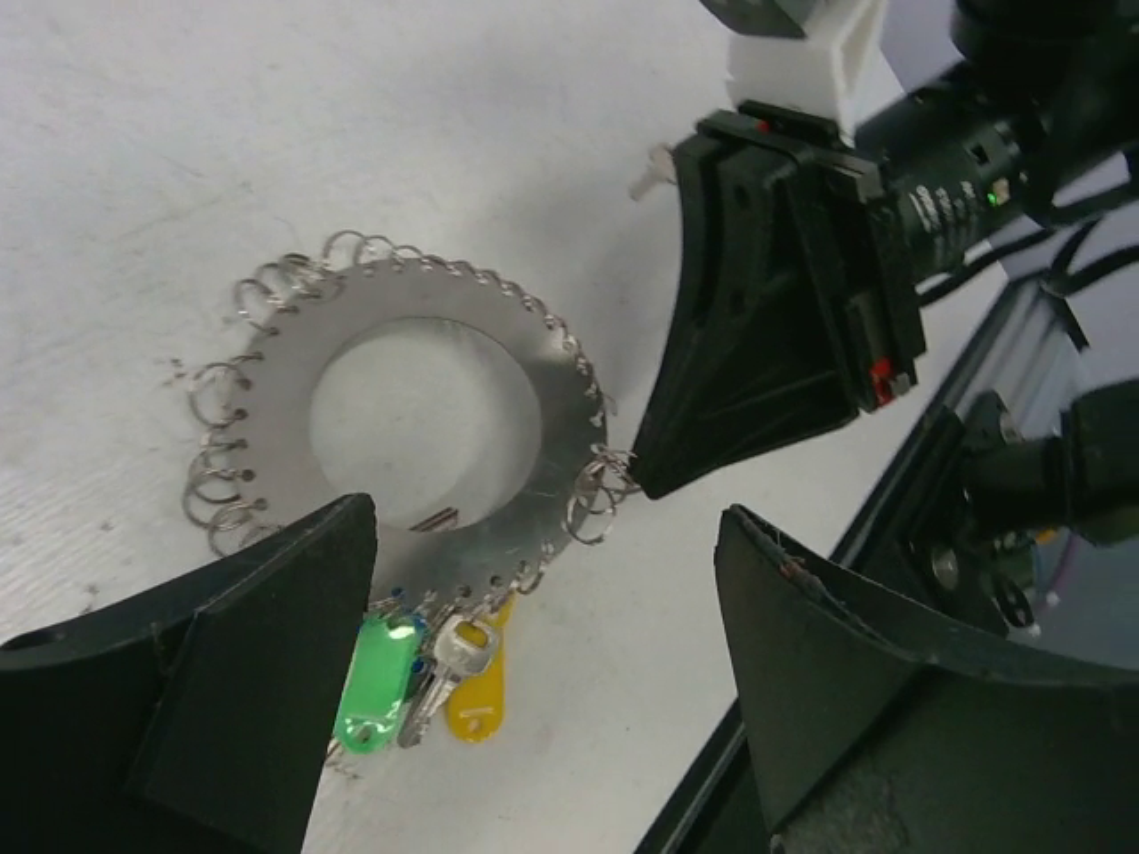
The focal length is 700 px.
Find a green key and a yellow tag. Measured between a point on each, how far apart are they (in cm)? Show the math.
Green key: pixel (365, 728), depth ≈ 24.0 cm
Yellow tag: pixel (476, 707), depth ≈ 26.6 cm
Gap in the image plane ≈ 3.5 cm
Depth gap = 26.6 − 24.0 = 2.6 cm
Straight-line distance = √(gap in the image plane² + depth gap²) = √(3.5² + 2.6²) = 4.4 cm
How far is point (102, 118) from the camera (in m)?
0.248
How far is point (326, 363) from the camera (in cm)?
27.2
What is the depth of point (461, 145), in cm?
33.3
